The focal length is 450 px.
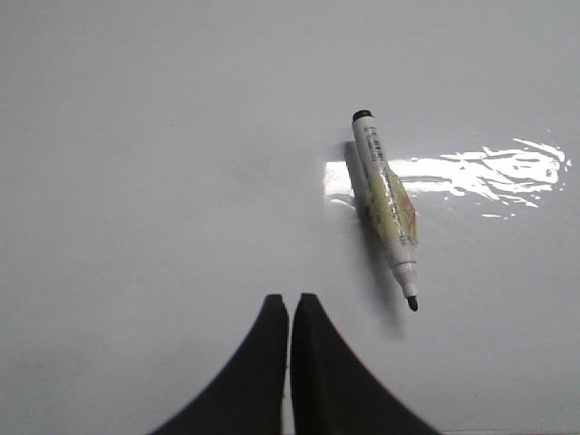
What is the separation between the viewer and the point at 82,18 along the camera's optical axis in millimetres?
362

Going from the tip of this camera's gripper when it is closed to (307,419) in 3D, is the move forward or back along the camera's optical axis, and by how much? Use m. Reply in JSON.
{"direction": "back", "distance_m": 0.040}

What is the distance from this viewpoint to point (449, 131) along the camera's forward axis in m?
0.32

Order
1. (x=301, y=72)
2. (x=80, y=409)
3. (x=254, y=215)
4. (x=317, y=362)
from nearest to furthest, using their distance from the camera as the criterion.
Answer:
(x=317, y=362) → (x=80, y=409) → (x=254, y=215) → (x=301, y=72)

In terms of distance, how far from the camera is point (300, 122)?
32.2 cm

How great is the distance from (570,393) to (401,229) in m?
0.13

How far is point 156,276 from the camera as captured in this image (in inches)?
10.76

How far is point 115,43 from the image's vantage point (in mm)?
352

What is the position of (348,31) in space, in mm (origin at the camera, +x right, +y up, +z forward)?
(46, 134, 359)

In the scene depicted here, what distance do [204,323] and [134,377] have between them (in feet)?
0.15

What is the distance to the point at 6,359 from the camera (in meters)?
0.25

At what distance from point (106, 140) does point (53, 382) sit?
6.18 inches

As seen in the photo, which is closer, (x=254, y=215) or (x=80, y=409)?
(x=80, y=409)

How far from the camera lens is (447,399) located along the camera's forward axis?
246 mm

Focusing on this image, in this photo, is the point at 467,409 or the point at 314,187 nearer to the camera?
the point at 467,409

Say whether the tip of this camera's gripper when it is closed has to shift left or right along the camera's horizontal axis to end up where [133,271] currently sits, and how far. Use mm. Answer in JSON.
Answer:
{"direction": "left", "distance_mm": 96}

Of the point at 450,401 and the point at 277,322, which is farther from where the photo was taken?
the point at 450,401

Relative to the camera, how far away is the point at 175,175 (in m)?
0.30

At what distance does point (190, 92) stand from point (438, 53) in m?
0.19

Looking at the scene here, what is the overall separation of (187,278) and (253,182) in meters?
0.08

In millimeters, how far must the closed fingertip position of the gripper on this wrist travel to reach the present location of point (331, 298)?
157

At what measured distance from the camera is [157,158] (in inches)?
12.15

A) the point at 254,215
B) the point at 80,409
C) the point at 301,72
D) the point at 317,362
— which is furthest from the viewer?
the point at 301,72

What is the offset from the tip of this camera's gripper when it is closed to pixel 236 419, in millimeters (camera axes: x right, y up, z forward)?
(-7, 2, -53)

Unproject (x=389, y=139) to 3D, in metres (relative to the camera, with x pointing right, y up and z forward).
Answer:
(0.070, 0.043, 0.316)

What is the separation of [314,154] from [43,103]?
20.0cm

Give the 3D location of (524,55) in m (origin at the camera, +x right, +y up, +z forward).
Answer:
(0.180, 0.111, 0.348)
